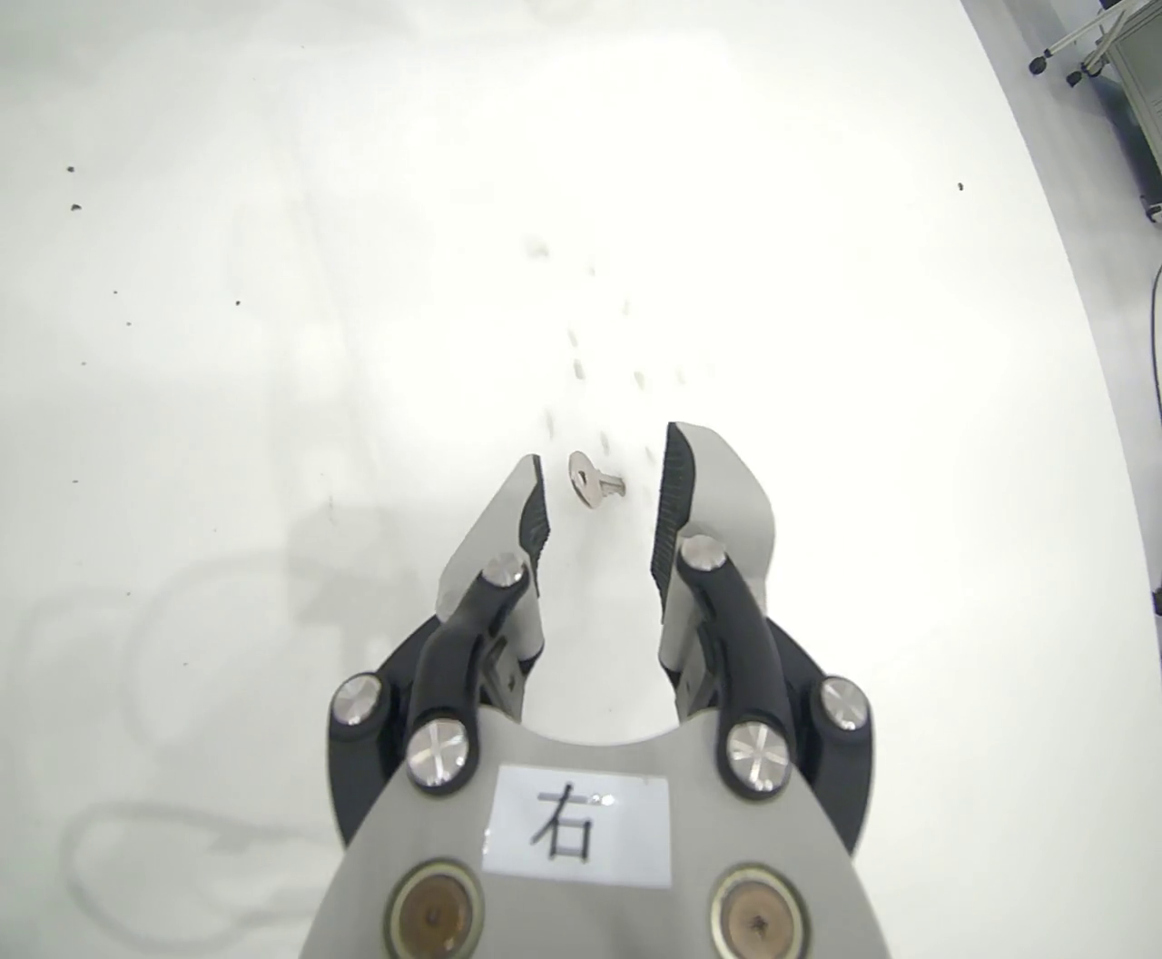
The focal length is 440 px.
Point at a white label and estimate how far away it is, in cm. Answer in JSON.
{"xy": [555, 824], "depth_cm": 4.8}
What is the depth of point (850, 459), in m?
0.185
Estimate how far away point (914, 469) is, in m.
0.192
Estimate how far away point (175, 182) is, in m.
0.148
